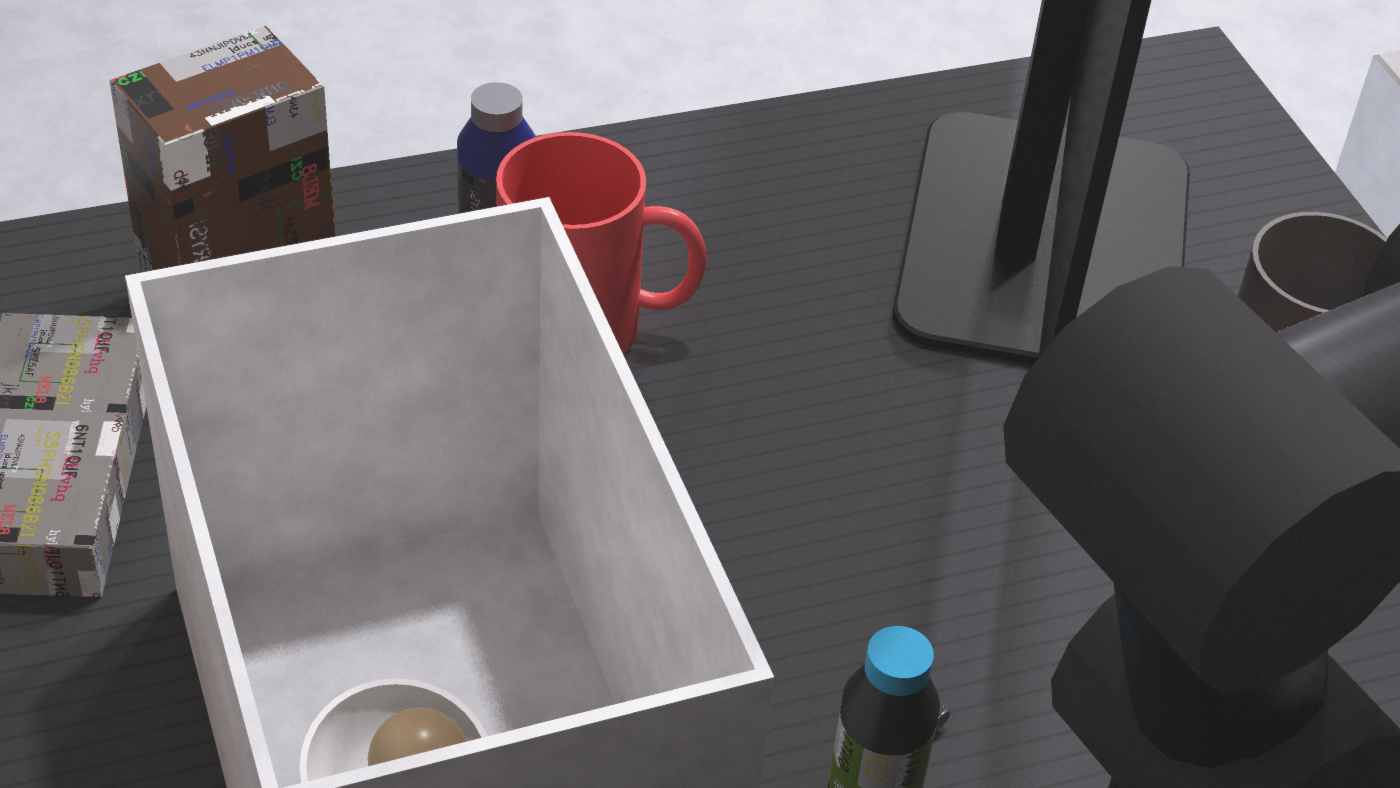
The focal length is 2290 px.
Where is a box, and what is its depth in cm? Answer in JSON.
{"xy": [224, 152], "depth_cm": 123.3}
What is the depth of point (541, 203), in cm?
108.8
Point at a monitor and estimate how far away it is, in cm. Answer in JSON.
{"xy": [1007, 234], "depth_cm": 138.7}
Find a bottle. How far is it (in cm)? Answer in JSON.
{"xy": [887, 715], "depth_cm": 104.4}
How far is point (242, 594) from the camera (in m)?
1.188
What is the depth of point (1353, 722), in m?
0.898
